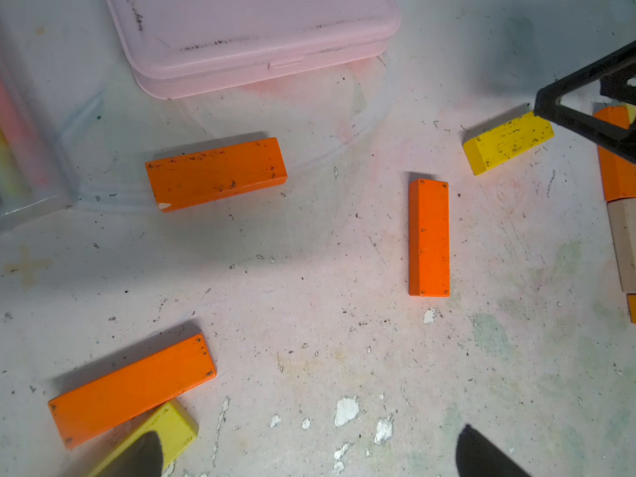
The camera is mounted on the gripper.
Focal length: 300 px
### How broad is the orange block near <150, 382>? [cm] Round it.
Roughly 3 cm.

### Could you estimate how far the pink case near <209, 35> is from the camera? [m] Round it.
Roughly 0.18 m.

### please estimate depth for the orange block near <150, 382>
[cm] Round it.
Roughly 18 cm.

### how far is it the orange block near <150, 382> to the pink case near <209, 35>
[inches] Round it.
Roughly 8 in.

